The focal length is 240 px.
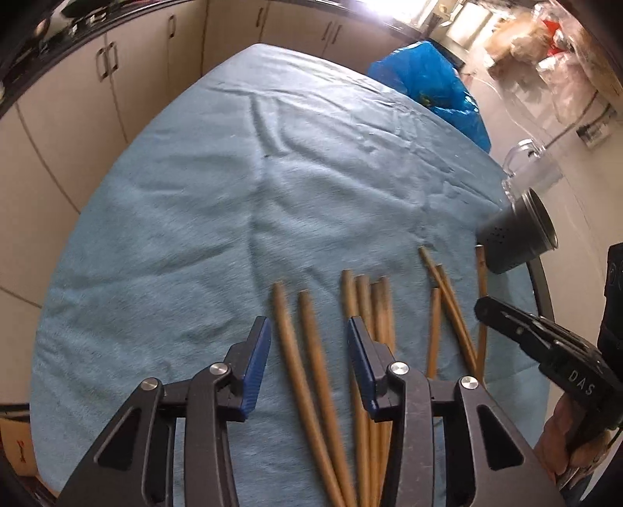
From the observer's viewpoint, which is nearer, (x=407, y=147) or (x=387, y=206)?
(x=387, y=206)

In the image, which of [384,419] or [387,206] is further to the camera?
[387,206]

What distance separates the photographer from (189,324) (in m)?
0.133

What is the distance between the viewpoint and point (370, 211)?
21.3 cm

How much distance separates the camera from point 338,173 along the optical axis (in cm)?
22.0

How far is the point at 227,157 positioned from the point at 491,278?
13.13 inches

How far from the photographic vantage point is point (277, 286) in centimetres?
15.7

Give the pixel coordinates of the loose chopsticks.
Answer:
[366, 312]

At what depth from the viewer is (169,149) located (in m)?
0.174

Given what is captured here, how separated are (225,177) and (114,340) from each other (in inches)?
5.90

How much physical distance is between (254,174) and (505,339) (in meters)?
0.345

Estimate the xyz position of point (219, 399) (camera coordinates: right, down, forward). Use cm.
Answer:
(-2.9, 4.5, 6.4)

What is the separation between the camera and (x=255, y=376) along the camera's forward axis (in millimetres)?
80

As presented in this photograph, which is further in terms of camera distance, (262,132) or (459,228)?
(459,228)

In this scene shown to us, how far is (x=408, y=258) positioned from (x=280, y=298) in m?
0.124

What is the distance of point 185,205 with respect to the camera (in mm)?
161

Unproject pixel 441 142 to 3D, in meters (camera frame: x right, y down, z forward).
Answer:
(0.234, -0.209, 0.338)

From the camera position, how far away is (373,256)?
0.195 meters
